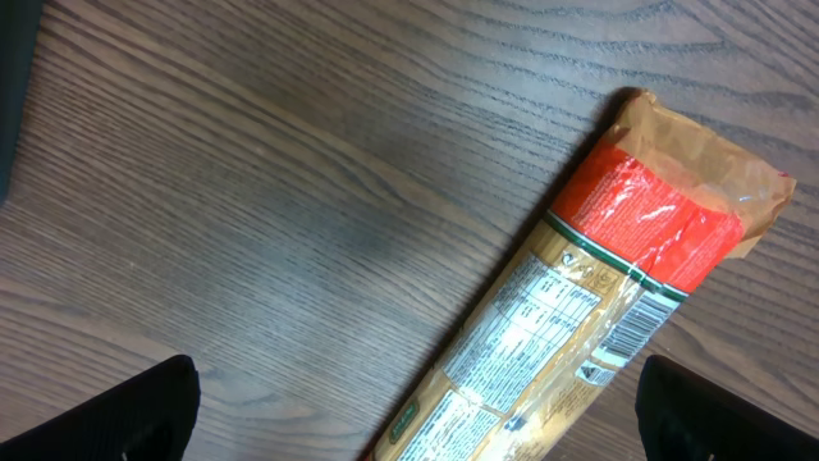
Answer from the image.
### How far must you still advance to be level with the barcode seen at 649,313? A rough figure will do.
About 9 cm

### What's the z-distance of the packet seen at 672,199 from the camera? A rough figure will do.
About 18 cm

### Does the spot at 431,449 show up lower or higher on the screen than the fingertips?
Lower

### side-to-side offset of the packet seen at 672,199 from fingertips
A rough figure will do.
11 cm to the right

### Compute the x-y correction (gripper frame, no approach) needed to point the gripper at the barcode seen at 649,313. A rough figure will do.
12 cm to the right, 5 cm down

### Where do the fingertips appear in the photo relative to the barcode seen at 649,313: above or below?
Below

